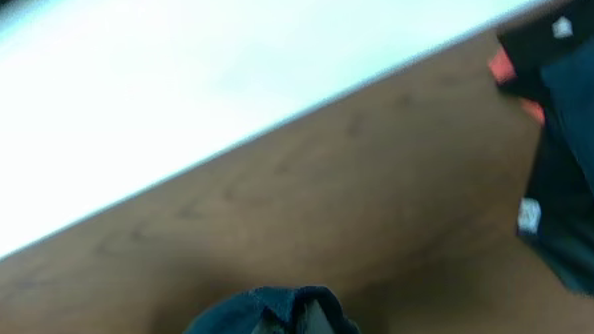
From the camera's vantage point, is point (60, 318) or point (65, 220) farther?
point (65, 220)

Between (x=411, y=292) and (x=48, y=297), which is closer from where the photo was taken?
(x=411, y=292)

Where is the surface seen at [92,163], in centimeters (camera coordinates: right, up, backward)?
(-37.4, 0.7, -78.1)

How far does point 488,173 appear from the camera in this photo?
577 mm

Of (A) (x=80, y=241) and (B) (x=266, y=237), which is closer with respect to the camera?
(B) (x=266, y=237)

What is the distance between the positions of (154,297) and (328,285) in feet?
1.01

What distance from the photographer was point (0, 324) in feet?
2.75

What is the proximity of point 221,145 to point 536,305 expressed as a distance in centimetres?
56.2

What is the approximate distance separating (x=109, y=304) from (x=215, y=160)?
316 millimetres

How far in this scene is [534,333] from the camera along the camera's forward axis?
0.46 metres

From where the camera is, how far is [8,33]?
1.886 feet

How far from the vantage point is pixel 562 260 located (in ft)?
1.58

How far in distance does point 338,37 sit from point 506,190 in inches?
13.14

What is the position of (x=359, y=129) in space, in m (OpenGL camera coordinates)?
(0.102, 0.061, -0.710)

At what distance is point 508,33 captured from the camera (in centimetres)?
65.3

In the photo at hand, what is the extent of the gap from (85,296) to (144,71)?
43.0 cm

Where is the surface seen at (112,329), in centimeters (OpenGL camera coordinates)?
(-31.0, -27.2, -71.1)

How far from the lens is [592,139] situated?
515mm

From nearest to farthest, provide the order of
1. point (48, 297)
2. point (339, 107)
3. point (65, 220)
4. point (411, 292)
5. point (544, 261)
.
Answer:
point (544, 261) → point (411, 292) → point (339, 107) → point (48, 297) → point (65, 220)

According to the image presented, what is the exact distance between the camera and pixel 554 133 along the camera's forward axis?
55.2cm

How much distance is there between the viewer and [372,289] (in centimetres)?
56.3

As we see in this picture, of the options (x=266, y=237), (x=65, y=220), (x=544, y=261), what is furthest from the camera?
(x=65, y=220)

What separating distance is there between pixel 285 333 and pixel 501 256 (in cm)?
50.9
